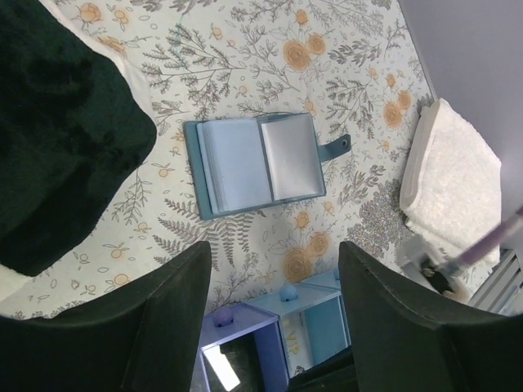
camera-to-wallet @ column 260, row 163 distance - 388 mm
the wallet @ column 260, row 163 lateral offset from jaws - 21 mm left
